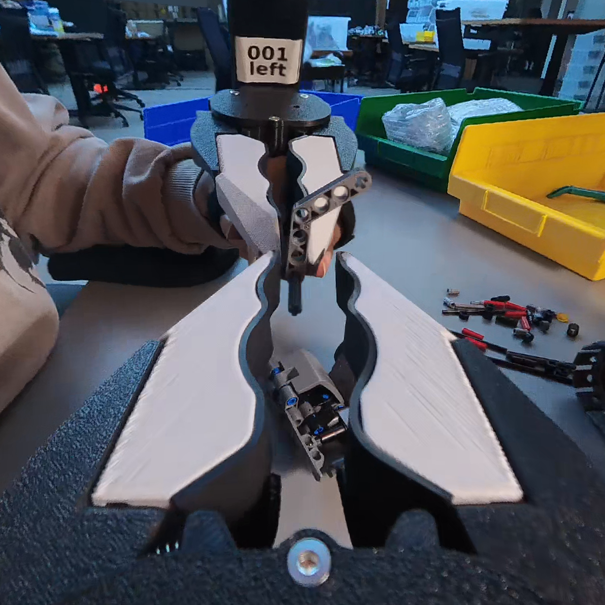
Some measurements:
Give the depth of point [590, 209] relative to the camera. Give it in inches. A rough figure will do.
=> 20 inches
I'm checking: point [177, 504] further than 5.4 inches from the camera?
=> No
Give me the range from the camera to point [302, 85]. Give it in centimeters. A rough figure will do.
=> 260 centimeters
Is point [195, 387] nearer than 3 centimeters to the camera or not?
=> No
